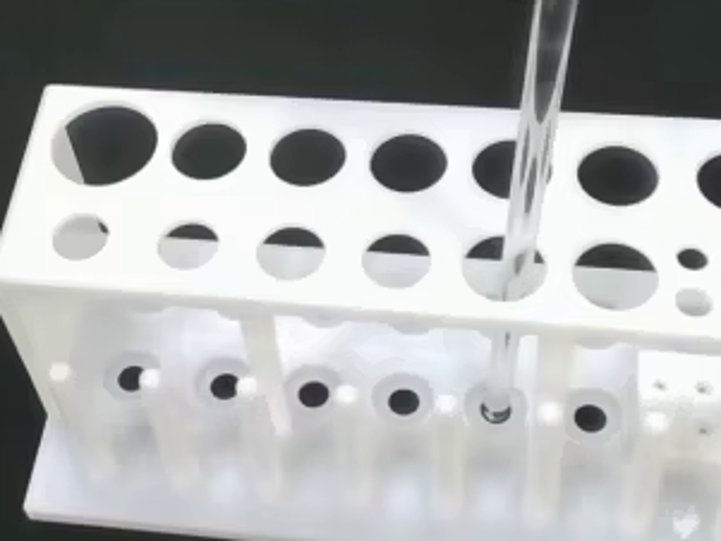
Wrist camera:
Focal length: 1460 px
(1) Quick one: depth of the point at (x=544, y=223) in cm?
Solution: 39.5 centimeters.
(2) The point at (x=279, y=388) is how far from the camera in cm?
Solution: 42.8 centimeters.
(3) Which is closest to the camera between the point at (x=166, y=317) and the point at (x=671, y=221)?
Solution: The point at (x=671, y=221).
